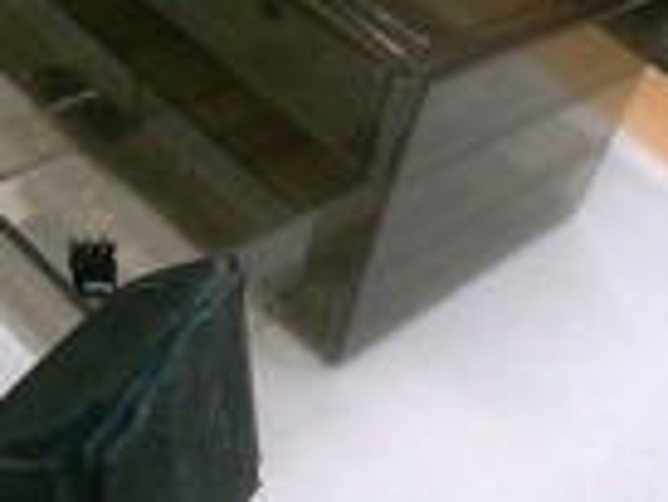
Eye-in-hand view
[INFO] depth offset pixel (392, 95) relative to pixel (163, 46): -5.2 centimetres
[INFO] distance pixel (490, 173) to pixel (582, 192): 8.9 centimetres
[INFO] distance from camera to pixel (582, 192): 38.1 centimetres
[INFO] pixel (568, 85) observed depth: 30.6 centimetres
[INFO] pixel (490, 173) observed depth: 30.5 centimetres
